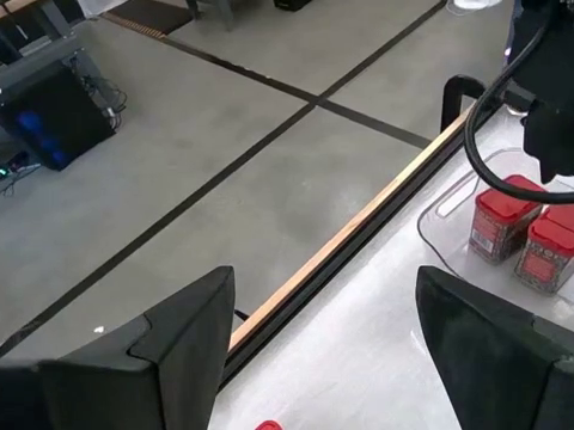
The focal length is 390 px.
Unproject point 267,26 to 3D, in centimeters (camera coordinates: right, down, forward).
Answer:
(-16.7, -159.9, 329.1)

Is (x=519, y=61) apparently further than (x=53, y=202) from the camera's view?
No

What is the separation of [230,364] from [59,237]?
2.058 metres

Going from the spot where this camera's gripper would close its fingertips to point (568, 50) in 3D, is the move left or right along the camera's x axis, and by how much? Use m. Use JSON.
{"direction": "right", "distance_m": 0.155}

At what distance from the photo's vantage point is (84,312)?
1729 mm

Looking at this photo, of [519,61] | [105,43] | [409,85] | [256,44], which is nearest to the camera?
[519,61]

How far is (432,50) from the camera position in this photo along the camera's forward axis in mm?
2441

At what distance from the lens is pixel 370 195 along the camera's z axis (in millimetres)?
1754

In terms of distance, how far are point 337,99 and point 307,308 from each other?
2.053 metres

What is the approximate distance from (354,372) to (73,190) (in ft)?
8.022

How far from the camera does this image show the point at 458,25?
2556 mm

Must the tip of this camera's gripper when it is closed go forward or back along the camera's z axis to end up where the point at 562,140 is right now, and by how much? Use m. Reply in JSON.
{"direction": "forward", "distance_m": 0.161}

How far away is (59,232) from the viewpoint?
85.13 inches

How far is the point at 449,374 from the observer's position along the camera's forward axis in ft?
0.285

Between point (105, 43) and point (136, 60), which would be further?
point (105, 43)

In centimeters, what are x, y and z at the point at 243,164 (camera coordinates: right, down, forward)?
(-24.0, -28.0, 215.0)

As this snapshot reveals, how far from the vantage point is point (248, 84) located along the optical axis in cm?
272.6

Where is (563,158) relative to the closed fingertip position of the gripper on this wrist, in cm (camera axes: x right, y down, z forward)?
(19.0, -6.2, 16.8)

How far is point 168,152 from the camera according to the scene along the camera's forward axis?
2.418 m

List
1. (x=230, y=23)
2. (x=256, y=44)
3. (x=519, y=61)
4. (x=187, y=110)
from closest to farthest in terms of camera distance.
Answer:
(x=519, y=61), (x=187, y=110), (x=256, y=44), (x=230, y=23)

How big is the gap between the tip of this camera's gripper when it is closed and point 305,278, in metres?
0.396

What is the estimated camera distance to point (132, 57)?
3542 millimetres

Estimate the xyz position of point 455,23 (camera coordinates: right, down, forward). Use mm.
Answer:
(1134, -1295, 2581)

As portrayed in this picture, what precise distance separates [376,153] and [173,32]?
2.771 meters

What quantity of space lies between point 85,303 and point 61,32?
6.107ft

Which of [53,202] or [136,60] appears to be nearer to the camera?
[53,202]

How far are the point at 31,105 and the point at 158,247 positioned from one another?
4.257 feet
